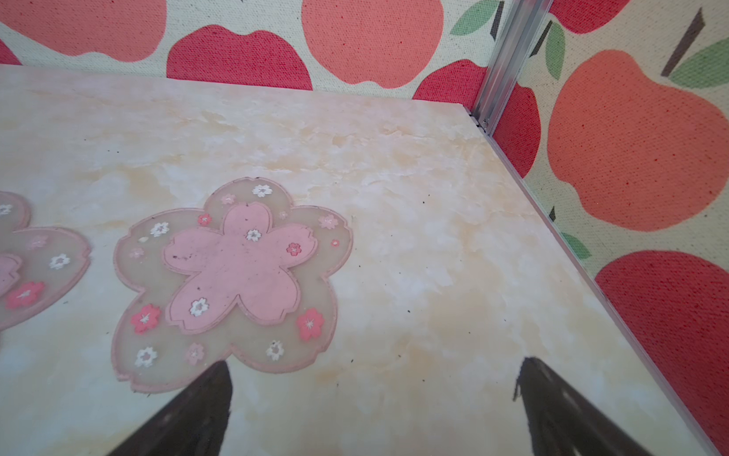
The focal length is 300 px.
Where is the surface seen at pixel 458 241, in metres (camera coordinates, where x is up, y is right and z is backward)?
(-0.010, 0.080, -0.250)

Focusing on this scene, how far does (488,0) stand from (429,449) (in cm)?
45.8

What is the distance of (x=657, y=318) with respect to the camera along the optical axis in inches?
9.92

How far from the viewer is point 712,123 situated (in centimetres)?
20.8

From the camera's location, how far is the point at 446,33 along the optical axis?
39.0 centimetres

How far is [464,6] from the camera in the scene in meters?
0.369

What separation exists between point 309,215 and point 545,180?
30.8cm

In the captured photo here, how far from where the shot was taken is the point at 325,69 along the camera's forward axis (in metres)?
0.405

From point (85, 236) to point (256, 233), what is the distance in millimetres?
107

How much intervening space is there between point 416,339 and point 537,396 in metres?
0.108

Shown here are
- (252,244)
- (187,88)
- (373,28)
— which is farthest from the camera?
(373,28)

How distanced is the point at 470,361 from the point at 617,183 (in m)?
0.236

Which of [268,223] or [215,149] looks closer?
[268,223]

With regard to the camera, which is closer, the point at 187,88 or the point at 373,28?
the point at 187,88

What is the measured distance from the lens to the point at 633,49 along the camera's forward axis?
10.13 inches

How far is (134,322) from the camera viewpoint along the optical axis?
17.6cm

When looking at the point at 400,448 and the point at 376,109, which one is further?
the point at 376,109

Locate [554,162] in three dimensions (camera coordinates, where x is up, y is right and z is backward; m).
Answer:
(0.076, 0.235, -0.352)

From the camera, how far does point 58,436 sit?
14.2 centimetres

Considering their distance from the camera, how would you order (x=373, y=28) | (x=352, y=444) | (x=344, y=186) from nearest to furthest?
(x=352, y=444), (x=344, y=186), (x=373, y=28)

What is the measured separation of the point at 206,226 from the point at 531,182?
38.9cm

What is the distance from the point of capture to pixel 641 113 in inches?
10.02

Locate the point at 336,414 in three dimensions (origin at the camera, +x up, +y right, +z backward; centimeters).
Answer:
(-9.0, -1.4, -16.1)
